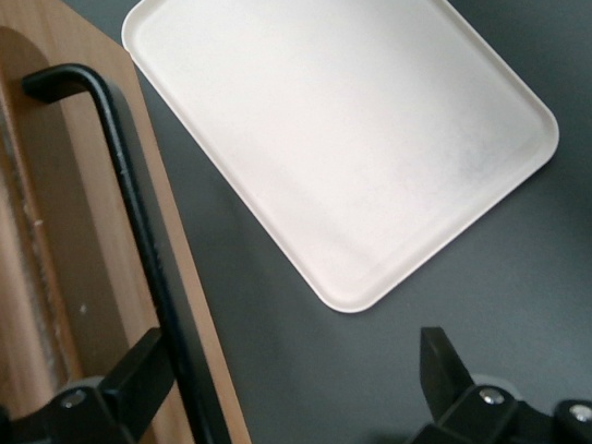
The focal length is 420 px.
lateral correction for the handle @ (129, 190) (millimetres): 55 to the left
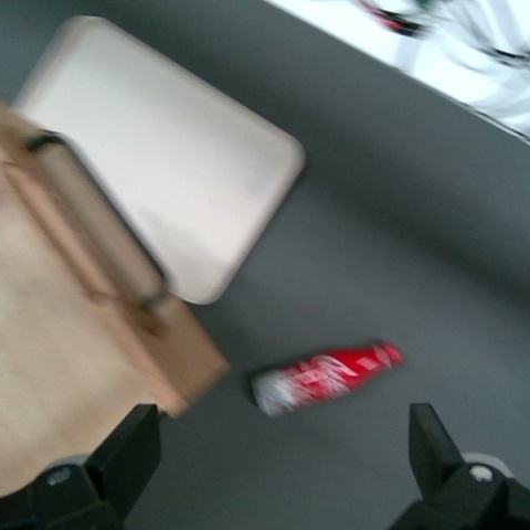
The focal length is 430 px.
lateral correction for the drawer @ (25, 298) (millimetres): 221 to the left
